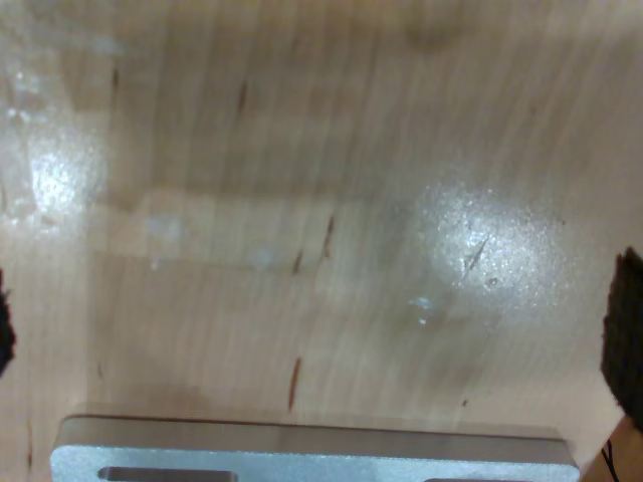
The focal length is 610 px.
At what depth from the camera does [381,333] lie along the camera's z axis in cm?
13.1

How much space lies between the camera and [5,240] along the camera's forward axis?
0.359 ft

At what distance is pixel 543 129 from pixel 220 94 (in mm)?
57

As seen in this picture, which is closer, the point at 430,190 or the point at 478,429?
the point at 430,190

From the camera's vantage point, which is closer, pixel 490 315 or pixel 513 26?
pixel 513 26

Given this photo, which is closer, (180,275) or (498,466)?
(180,275)

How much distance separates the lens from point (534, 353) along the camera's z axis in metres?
0.14

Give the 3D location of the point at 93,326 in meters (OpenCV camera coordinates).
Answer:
(-0.046, 0.017, 0.122)

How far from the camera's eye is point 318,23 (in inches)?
3.78

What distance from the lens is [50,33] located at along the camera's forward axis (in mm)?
92

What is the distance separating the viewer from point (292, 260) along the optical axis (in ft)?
0.39

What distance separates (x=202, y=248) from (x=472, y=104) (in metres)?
0.06

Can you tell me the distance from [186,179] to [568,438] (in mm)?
116

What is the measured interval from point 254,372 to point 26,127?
0.07 metres

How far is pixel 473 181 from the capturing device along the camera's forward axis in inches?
4.47

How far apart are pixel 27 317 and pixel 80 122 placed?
43 millimetres

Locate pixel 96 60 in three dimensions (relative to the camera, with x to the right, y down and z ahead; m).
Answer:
(-0.036, -0.028, 0.095)

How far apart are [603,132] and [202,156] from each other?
0.235 feet

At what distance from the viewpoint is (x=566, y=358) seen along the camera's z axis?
14.1 centimetres

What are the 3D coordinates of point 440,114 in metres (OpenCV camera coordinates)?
(0.019, -0.021, 0.106)

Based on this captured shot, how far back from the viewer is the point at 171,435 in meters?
0.14
